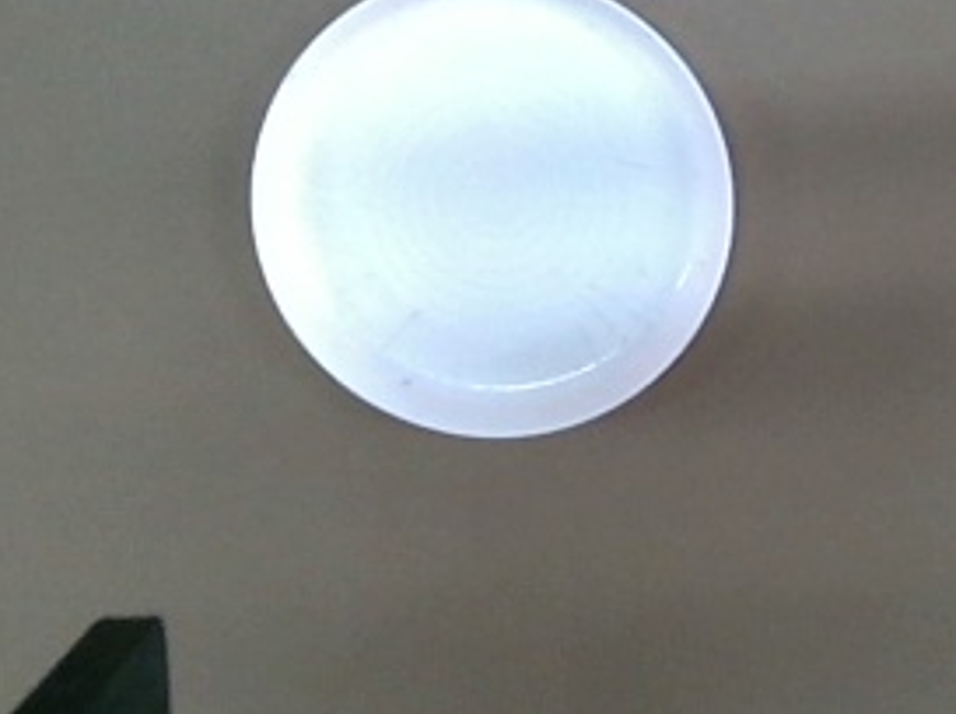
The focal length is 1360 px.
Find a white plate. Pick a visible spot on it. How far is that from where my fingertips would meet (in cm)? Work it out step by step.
Where the fingertips would meet: pixel (578, 659), depth ≈ 16.4 cm
White plate: pixel (492, 159), depth ≈ 53.0 cm
Forward = object depth − fingertip depth = 53.0 − 16.4 = 36.6 cm
Right of the fingertips ≈ -5.8 cm
Down from the fingertips ≈ -6.3 cm
Distance = √(forward² + right² + down²) = √(36.6² + (-5.8)² + (-6.3)²) = 37.6 cm
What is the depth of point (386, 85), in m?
0.523
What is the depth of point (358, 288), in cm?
53.7
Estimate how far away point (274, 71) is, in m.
0.527
